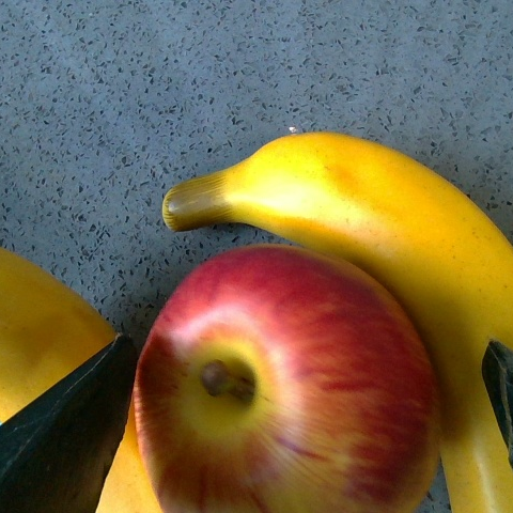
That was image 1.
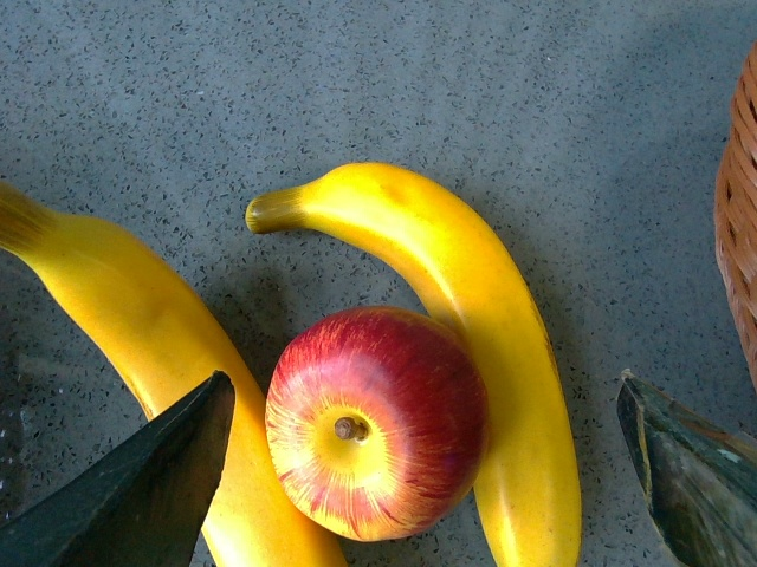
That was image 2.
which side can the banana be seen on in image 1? Right
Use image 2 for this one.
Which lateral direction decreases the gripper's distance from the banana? Left
